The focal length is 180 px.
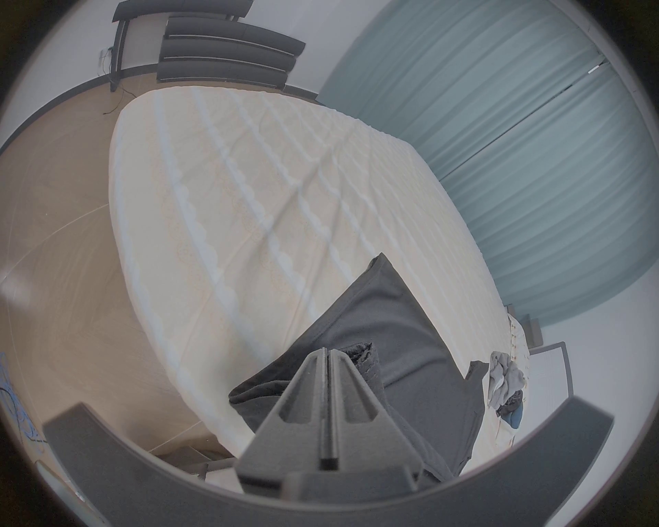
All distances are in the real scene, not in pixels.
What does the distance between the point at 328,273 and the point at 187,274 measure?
16.4cm

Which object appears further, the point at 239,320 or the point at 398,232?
the point at 398,232

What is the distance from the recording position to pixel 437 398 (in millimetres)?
250

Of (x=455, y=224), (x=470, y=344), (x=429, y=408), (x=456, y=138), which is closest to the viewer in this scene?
(x=429, y=408)

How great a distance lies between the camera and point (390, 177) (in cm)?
49.8

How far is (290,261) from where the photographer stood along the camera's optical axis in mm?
210

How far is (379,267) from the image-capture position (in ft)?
0.905

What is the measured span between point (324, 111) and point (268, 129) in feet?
1.008

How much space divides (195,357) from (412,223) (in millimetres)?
505

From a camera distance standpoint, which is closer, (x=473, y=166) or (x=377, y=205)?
(x=377, y=205)

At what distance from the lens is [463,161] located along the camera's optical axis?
1068 millimetres

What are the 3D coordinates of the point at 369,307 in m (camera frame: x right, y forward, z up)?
(0.058, 0.242, -0.062)

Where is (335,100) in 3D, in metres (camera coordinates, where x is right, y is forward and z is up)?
(0.078, 1.583, 1.858)

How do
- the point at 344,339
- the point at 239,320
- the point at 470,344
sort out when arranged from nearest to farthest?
the point at 239,320 < the point at 344,339 < the point at 470,344

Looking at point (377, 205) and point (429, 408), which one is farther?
point (377, 205)

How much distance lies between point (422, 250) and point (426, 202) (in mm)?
318

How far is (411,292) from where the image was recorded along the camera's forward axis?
0.300 metres

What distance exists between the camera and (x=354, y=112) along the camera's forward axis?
4.918 ft

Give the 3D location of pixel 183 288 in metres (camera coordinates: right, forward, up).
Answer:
(-0.135, 0.136, -0.024)

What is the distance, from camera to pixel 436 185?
0.915 m

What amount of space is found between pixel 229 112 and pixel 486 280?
127.9 centimetres

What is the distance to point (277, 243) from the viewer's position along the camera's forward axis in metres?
0.208

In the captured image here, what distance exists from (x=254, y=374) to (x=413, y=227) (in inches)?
18.14
